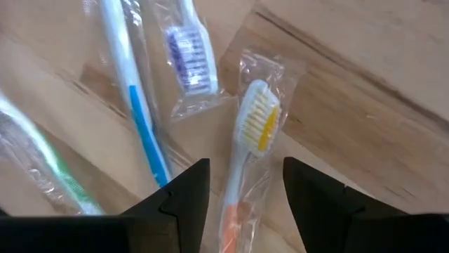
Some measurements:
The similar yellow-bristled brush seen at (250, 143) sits 10 centimetres from the camera.
